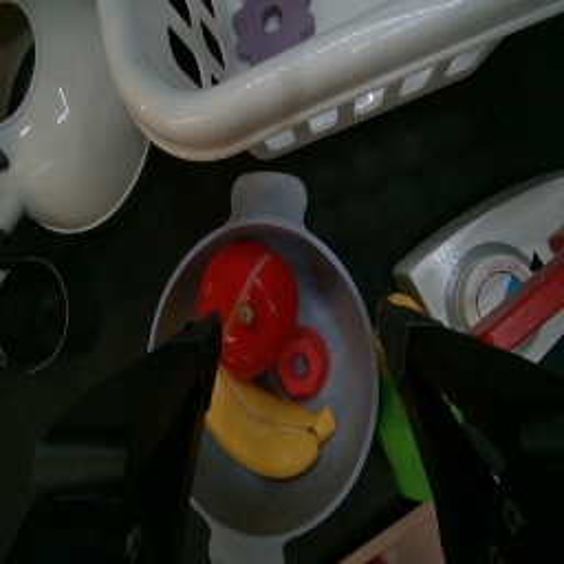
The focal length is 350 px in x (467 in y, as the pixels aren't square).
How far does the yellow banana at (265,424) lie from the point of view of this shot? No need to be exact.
approx. 0.26 metres
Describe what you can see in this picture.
Between your dark gripper fingers, a grey oval dish holds a round red toy, a red nut and a yellow toy banana, with a white basket and other toys around it on a dark surface.
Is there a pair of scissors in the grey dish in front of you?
No, there are no scissors in the dish.
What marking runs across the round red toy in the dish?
A pale seam line
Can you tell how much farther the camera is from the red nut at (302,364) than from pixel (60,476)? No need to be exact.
approx. 0.20 metres
